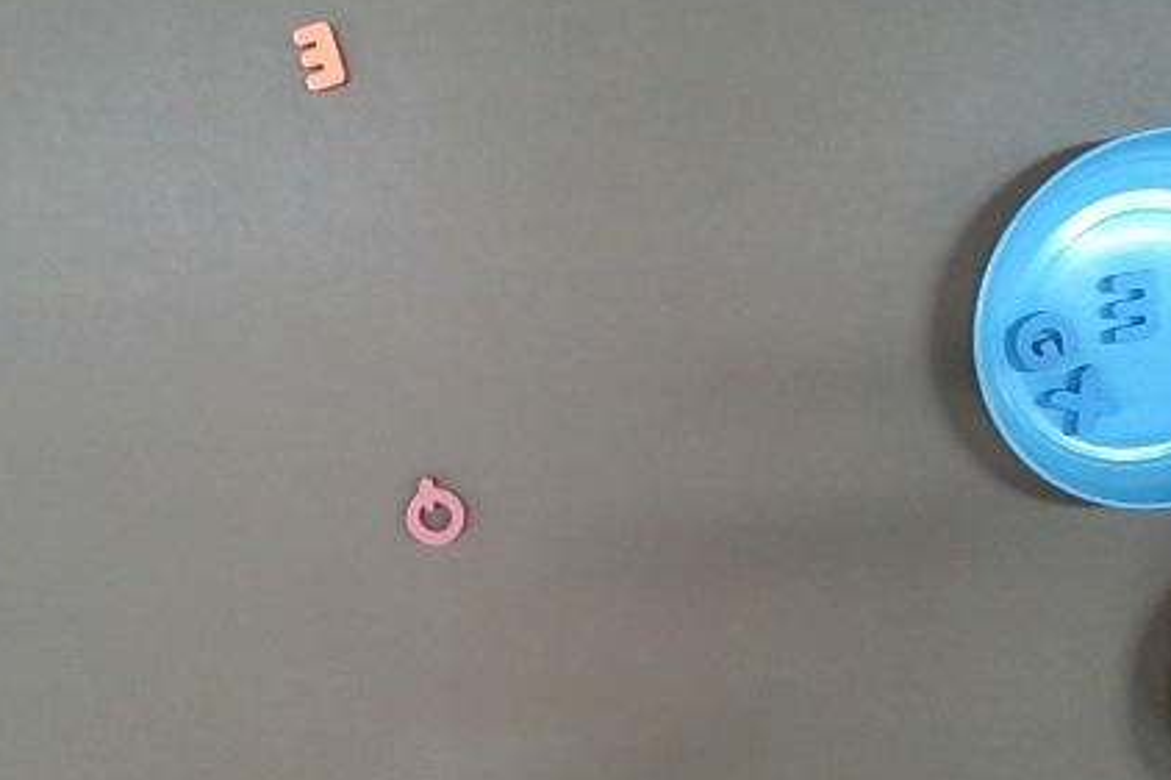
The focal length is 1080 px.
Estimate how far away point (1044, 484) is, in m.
0.603
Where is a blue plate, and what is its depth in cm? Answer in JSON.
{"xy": [1166, 312], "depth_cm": 57.8}
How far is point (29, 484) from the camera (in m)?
0.614
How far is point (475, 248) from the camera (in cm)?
58.3
